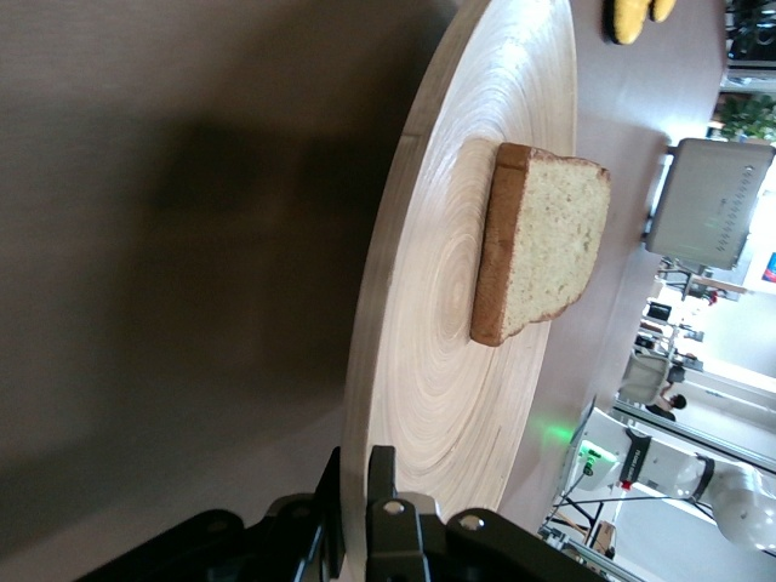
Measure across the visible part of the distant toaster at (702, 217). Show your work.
Actual span ~ 24.4 cm
Endpoints: (687, 263), (728, 142)
Apparent span = sqrt((728 - 687)**2 + (263 - 142)**2) = 128 px
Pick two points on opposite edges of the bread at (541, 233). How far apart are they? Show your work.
Actual span ~ 9.8 cm
Endpoints: (524, 327), (557, 155)
Apparent span = sqrt((557 - 524)**2 + (327 - 155)**2) = 175 px
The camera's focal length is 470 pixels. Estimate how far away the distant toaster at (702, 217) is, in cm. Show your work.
Depth = focal length * actual span / apparent span = 470 * 24.4 / 128 = 89.6 cm
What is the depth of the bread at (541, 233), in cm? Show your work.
Depth = focal length * actual span / apparent span = 470 * 9.8 / 175 = 26.3 cm
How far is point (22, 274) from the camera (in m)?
0.113
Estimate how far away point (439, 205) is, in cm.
20.2
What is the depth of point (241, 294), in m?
0.170
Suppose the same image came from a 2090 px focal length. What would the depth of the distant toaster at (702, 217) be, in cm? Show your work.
Depth = focal length * actual span / apparent span = 2090 * 24.4 / 128 = 398.4 cm
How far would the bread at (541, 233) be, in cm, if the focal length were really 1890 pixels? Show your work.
Depth = focal length * actual span / apparent span = 1890 * 9.8 / 175 = 105.8 cm
